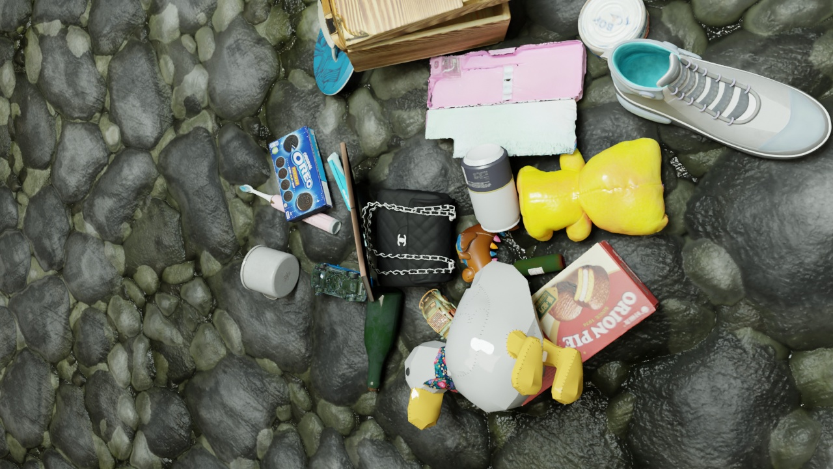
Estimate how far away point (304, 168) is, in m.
1.01
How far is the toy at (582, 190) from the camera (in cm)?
79.8
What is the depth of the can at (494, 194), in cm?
83.8
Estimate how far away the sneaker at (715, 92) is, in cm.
68.9
